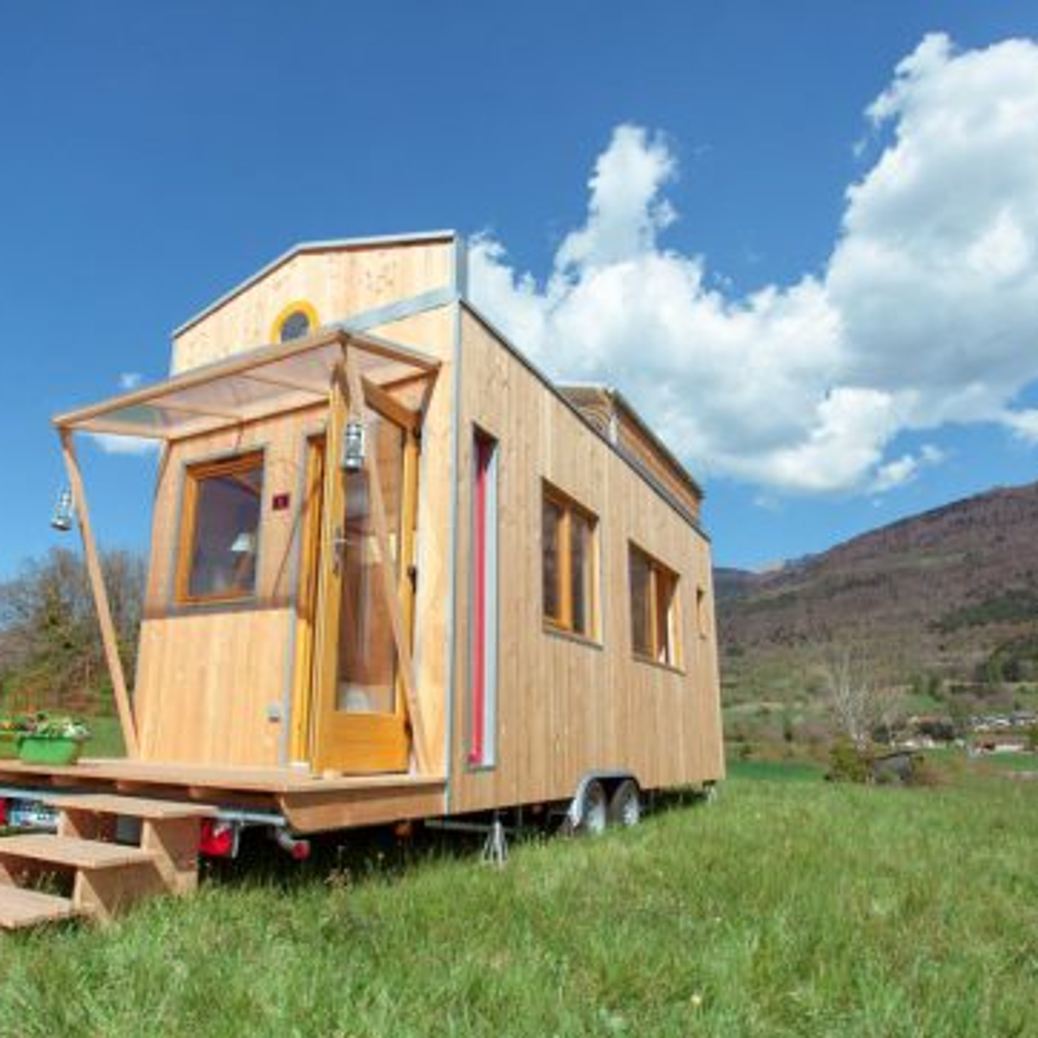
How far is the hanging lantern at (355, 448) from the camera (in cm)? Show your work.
Edges: (354, 418), (354, 472)
True span ≈ 24.7 cm
Apparent span = 472 − 418 = 54 px
Focal length ≈ 850 px
Depth = focal length × true span / apparent span = 850 × 24.7 / 54 = 388.8 cm
